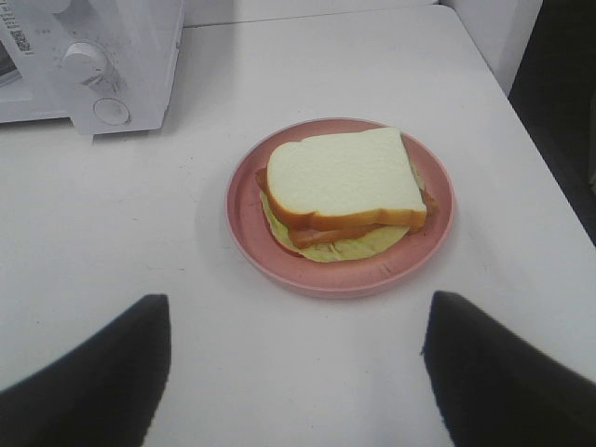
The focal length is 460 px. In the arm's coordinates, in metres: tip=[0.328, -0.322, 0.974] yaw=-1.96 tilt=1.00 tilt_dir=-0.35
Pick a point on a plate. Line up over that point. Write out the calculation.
Plate: at (252, 237)
Where the gripper would land: below the image
Gap right in the image ≈ -0.049 m
Gap up in the image ≈ 0.183 m
Image right, in the arm's axes = (cos(yaw), sin(yaw)) = (cos(-1.96), sin(-1.96)) = (-0.379, -0.925)
Image up, in the arm's axes = (-sin(yaw), cos(yaw)) = (0.925, -0.379)
Move = gap right · image right + gap up · image up = -0.049 · (-0.379, -0.925) + 0.183 · (0.925, -0.379) = (0.188, -0.024) m
Target = tip + move = (0.328, -0.322) + (0.188, -0.024) = (0.516, -0.346) m
Length of the move = √(0.188² + (-0.024)²) = 0.190 m
Lined up before moving (within 0.02 m)? 0.190 ≥ 0.02, so no
